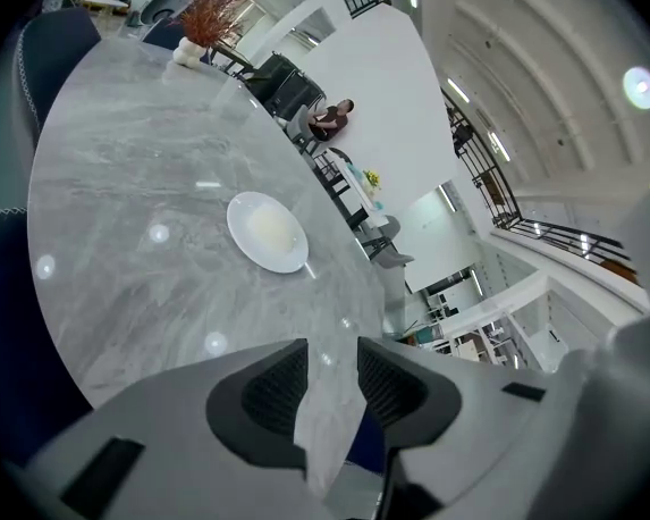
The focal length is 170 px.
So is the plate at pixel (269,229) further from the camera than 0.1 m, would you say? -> Yes
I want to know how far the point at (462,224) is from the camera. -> 4.14 m
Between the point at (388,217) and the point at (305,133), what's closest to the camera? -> The point at (305,133)
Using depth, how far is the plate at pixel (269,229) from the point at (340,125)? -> 2.91 m
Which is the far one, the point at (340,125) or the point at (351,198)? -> The point at (351,198)
